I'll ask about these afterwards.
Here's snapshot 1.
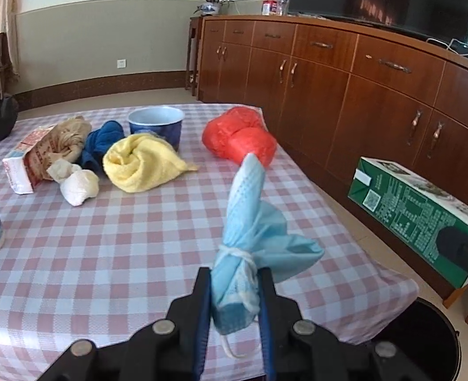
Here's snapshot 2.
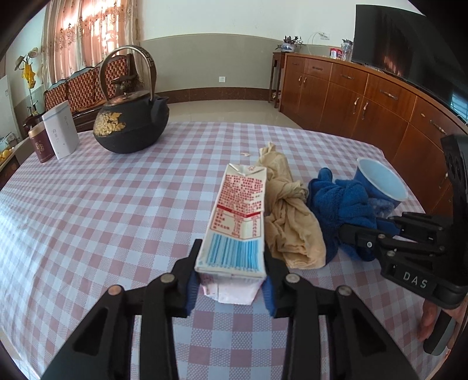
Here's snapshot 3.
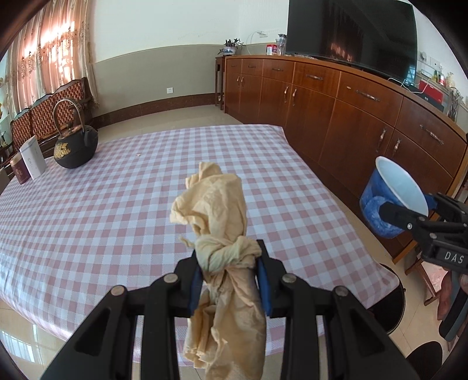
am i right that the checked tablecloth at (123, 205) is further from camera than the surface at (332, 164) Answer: no
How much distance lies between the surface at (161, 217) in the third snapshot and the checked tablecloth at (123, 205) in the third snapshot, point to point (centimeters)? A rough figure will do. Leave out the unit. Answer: 8
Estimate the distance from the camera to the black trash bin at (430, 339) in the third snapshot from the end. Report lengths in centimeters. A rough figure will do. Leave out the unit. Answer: 41
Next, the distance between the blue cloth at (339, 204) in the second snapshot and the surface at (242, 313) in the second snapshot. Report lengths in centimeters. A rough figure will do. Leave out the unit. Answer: 13
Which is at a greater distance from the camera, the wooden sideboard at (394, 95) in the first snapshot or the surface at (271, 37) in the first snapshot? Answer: surface at (271, 37) in the first snapshot
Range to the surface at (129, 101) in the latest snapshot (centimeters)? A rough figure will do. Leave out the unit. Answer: 193
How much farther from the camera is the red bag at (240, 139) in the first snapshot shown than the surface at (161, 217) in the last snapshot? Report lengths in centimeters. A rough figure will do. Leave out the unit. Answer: 9
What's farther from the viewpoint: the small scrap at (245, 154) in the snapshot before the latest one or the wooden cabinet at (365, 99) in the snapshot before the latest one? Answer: wooden cabinet
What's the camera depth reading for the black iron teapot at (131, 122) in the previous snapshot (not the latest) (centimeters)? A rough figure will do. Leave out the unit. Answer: 22
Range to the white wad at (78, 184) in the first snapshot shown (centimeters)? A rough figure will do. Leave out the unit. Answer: 25
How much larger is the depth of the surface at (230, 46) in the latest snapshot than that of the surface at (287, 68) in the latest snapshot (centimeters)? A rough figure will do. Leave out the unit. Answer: 74
